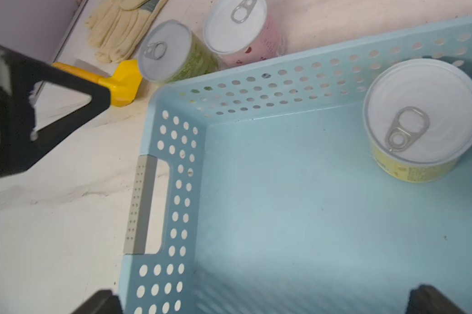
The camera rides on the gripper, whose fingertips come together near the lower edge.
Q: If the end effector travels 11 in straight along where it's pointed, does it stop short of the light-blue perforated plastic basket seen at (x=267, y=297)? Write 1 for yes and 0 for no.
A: 0
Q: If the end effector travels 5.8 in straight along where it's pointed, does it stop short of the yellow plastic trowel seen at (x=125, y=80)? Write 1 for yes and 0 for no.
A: 1
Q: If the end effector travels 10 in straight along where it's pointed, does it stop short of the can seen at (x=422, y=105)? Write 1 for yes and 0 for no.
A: 0
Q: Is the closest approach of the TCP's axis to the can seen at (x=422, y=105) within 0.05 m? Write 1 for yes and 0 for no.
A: 0
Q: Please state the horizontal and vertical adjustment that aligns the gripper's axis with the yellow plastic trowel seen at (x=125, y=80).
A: 20.2 cm to the left, 5.2 cm down
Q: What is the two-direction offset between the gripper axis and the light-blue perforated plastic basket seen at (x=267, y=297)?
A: 0.5 cm to the right, 16.3 cm down
